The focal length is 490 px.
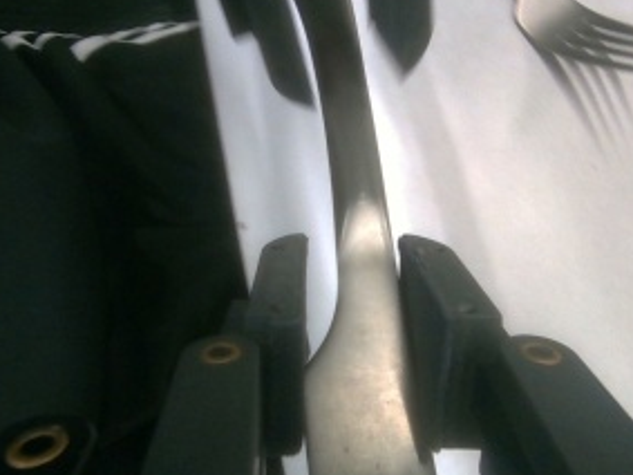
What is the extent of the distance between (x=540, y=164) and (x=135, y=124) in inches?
7.24

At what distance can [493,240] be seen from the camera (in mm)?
172

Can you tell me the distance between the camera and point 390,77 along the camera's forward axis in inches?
7.42

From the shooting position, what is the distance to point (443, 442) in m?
0.074

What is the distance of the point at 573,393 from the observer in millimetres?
61

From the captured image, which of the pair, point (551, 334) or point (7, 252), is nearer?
point (551, 334)

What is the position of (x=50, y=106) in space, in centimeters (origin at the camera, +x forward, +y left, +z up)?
(22.4, 12.4, 6.1)

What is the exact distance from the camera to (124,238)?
0.232 metres

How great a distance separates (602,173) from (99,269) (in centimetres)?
21.1

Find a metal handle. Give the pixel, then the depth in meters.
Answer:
(363, 308), 0.081 meters

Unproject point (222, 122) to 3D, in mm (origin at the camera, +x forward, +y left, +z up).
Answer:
(190, 37, 45)

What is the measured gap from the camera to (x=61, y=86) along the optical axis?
0.766 feet

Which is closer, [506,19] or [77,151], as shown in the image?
[506,19]

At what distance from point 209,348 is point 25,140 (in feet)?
0.611

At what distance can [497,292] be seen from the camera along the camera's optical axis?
168mm

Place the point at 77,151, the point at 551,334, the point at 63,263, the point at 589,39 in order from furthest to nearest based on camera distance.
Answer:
the point at 77,151 > the point at 63,263 > the point at 589,39 > the point at 551,334

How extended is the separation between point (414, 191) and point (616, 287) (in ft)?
0.247

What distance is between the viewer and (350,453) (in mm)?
71
